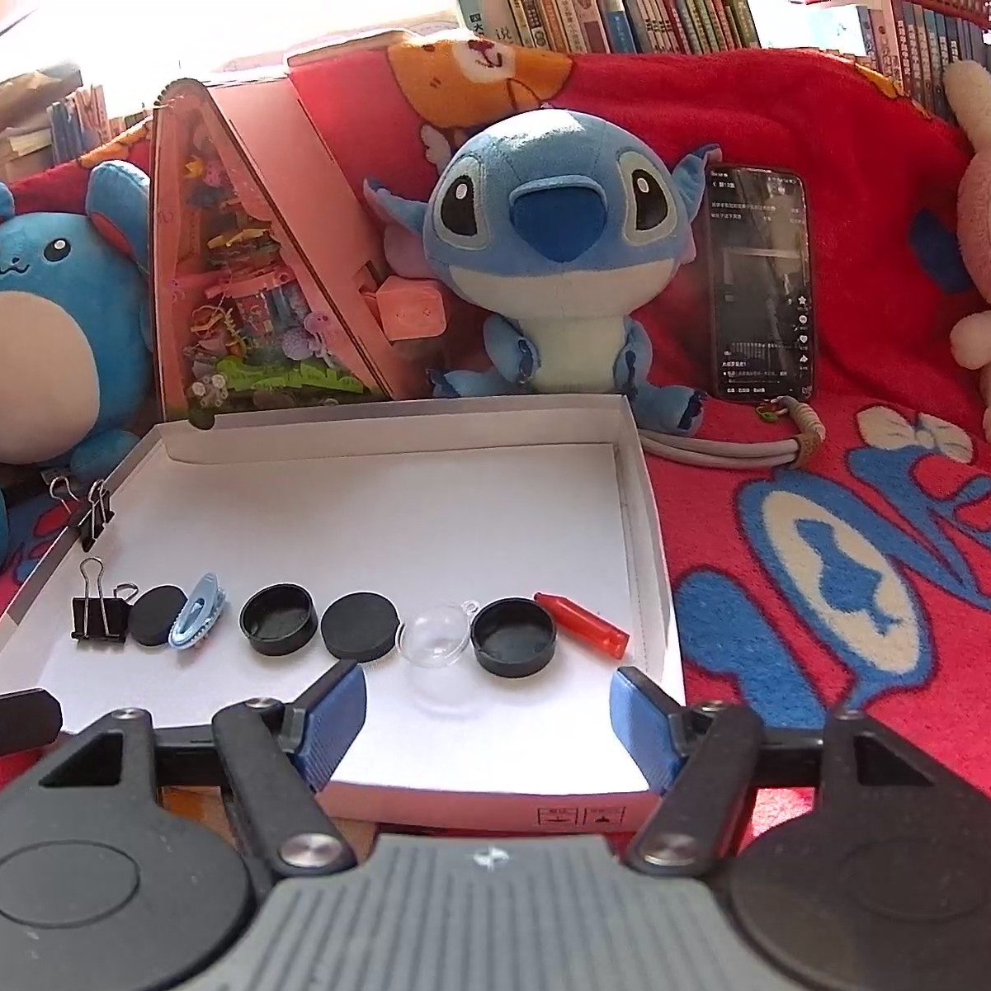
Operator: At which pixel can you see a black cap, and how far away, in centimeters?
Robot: (514, 636), 24 cm
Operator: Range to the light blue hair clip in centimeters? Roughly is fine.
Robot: 26
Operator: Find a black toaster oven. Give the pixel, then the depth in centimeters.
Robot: not found
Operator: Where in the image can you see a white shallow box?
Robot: (419, 511)
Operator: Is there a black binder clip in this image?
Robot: yes
